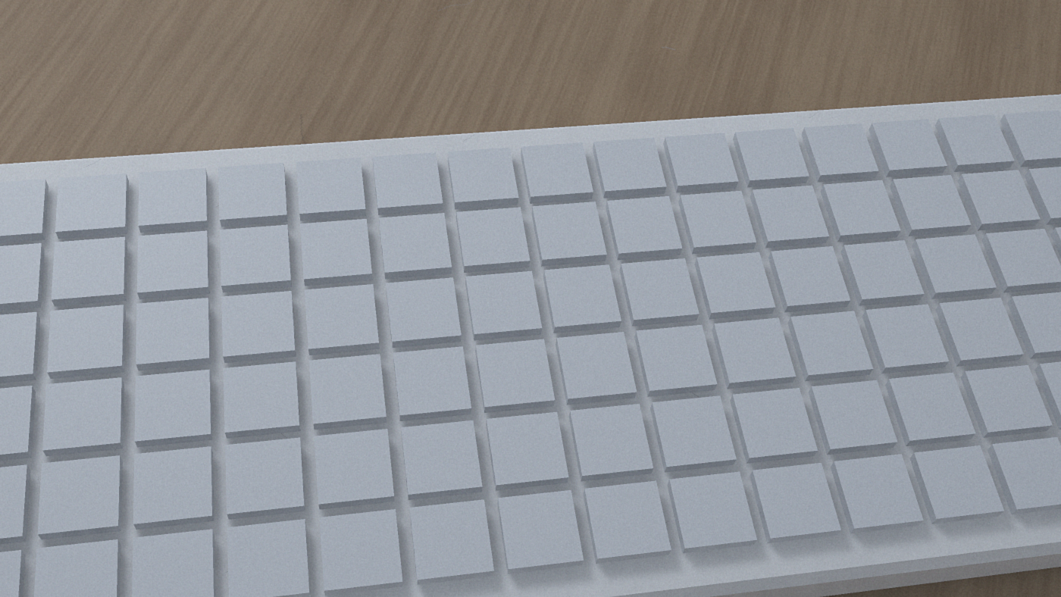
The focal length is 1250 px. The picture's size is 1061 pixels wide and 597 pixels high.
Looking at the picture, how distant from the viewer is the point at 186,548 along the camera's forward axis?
0.257m

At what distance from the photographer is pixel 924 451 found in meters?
0.286

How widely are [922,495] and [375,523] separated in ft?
0.399

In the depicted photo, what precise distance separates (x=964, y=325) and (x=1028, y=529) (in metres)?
0.051

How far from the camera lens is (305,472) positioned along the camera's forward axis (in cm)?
27.1

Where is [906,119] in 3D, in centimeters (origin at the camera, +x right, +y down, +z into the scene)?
(10.2, -4.9, 33.9)

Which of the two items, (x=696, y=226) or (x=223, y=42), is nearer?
(x=696, y=226)

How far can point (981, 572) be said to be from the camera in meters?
0.281

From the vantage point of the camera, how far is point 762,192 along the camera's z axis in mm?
318

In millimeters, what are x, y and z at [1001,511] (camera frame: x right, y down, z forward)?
(104, 47, 276)

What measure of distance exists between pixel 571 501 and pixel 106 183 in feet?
0.450

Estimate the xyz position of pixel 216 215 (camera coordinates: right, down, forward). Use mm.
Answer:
(-77, -20, 305)

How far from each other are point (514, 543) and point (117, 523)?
0.082 metres

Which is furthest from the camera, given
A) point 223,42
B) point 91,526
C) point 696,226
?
point 223,42

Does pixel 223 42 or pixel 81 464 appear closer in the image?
pixel 81 464

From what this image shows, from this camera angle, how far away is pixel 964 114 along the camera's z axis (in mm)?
342

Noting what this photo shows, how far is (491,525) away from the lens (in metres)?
0.268

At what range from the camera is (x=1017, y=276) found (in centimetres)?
31.0

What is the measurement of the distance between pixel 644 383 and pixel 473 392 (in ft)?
0.131

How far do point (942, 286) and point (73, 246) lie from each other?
0.687 ft

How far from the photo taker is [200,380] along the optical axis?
0.277 meters

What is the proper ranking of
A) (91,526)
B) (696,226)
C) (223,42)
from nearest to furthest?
(91,526)
(696,226)
(223,42)
